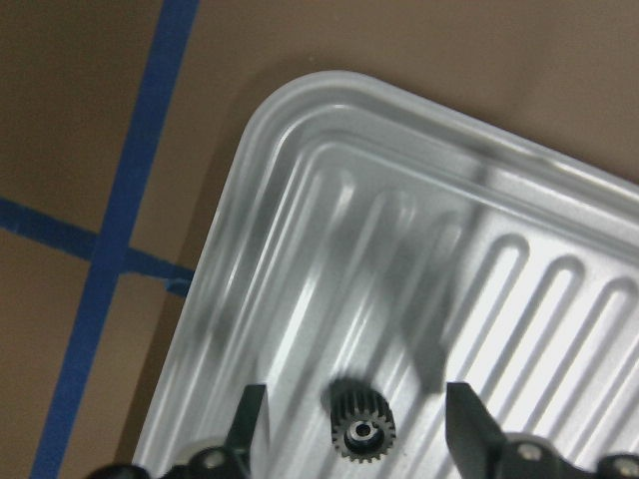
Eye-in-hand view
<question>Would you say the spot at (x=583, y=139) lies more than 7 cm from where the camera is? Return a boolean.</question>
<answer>true</answer>
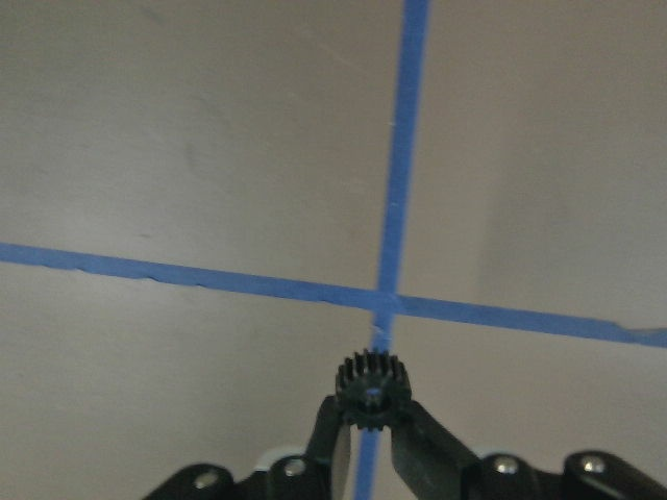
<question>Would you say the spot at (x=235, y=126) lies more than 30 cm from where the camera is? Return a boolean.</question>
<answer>false</answer>
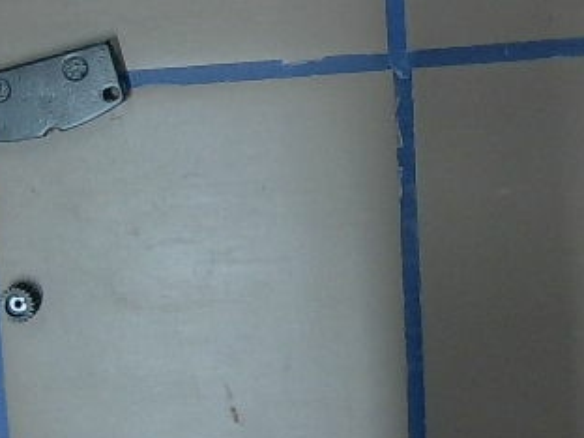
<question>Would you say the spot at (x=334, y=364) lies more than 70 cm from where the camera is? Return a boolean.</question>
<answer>false</answer>
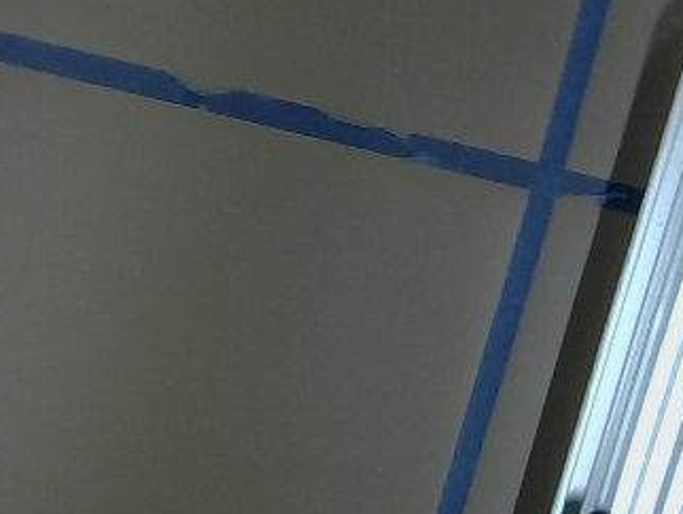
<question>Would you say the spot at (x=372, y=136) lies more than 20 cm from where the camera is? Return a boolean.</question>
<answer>true</answer>
